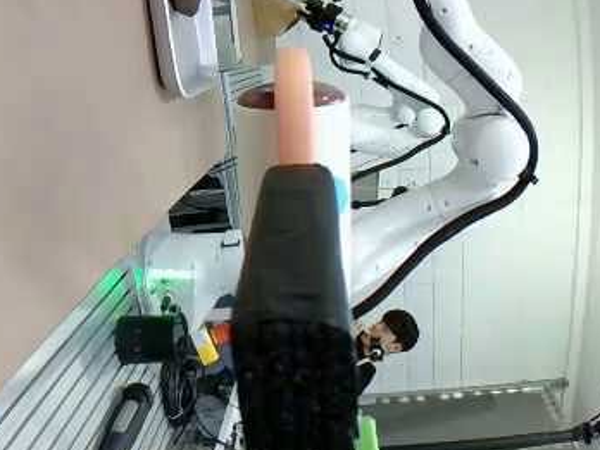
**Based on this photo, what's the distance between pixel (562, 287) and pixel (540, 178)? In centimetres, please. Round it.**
84 centimetres

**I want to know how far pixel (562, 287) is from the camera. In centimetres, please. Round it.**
Estimated at 426 centimetres.

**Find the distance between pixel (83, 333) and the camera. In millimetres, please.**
Its depth is about 828 millimetres.

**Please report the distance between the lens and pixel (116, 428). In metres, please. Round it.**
0.84 metres, roughly.

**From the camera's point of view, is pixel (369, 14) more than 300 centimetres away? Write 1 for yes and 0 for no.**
1

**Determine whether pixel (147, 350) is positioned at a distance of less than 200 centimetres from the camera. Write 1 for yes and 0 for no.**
1

